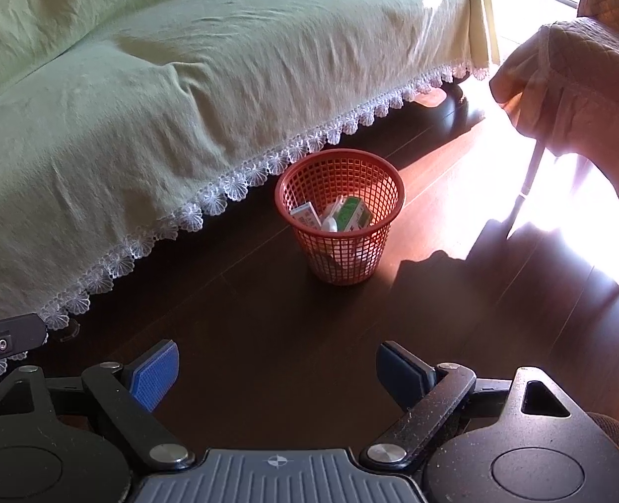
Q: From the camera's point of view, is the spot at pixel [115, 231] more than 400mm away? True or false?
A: True
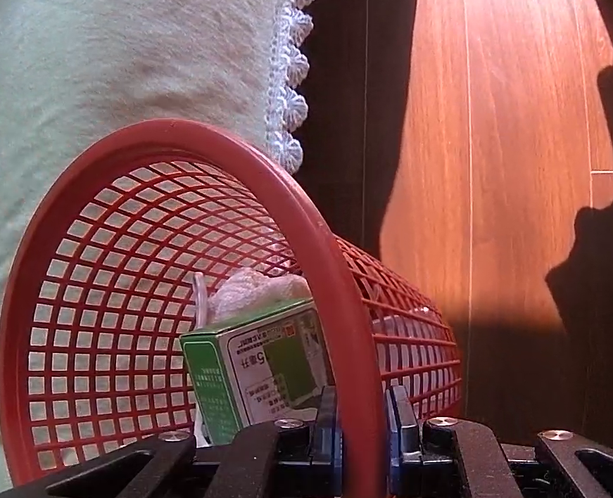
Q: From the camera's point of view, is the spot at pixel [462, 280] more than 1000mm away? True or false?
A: False
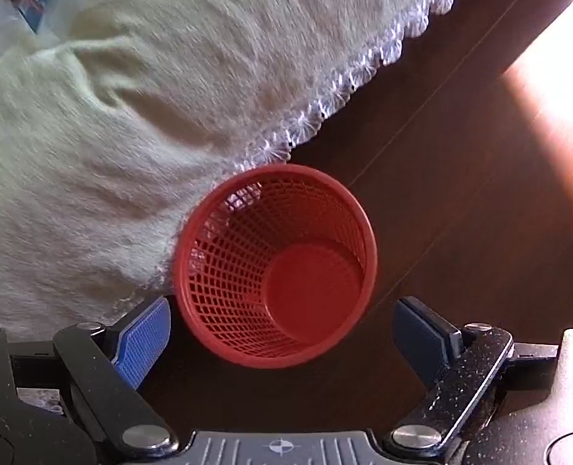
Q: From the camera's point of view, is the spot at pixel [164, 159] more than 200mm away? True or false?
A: True
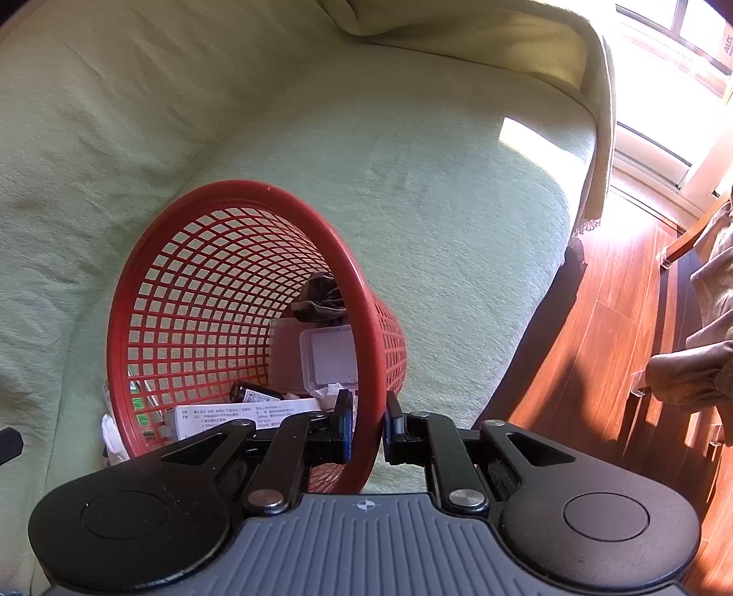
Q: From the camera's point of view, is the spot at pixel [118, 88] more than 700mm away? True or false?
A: False
